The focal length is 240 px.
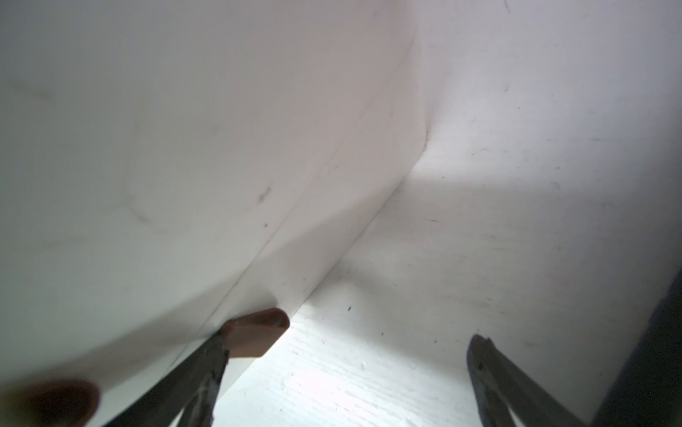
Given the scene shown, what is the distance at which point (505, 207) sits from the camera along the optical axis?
12.0 centimetres

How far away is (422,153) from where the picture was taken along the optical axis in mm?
139

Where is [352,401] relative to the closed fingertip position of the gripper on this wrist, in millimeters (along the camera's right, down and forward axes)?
(5, 46, 36)

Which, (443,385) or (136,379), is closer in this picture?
(136,379)

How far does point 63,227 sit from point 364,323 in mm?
124

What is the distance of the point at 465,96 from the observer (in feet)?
0.447

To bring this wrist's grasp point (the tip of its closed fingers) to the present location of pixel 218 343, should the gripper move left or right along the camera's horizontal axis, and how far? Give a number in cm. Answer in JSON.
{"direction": "left", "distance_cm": 4.8}

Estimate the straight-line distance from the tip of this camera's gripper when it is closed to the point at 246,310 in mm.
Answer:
42

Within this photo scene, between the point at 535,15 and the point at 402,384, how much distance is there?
0.652ft

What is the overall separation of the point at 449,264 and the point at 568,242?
52mm

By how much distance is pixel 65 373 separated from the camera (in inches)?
2.17

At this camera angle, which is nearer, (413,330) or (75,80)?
(75,80)

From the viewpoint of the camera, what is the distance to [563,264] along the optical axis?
110 mm

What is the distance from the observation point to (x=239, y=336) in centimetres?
9.7

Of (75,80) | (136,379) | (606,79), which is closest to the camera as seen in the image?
(75,80)

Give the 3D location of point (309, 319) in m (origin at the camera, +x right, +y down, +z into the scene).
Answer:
(-0.021, 0.061, 0.146)

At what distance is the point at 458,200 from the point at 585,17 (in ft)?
0.353

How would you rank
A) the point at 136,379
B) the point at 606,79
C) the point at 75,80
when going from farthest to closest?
the point at 606,79, the point at 136,379, the point at 75,80

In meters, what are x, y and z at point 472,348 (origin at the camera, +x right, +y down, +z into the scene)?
(0.049, 0.048, 0.090)

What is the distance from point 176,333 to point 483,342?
105 mm

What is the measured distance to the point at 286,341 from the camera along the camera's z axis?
0.149 metres

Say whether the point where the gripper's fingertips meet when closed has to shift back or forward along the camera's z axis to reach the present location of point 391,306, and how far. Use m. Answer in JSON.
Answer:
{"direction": "forward", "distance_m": 0.036}

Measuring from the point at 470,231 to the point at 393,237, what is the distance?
39 mm

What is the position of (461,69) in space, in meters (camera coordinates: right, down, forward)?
(0.070, -0.077, 0.140)

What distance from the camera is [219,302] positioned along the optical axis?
0.271ft

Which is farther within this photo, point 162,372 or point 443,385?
point 443,385

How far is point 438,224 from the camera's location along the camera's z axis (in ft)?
0.425
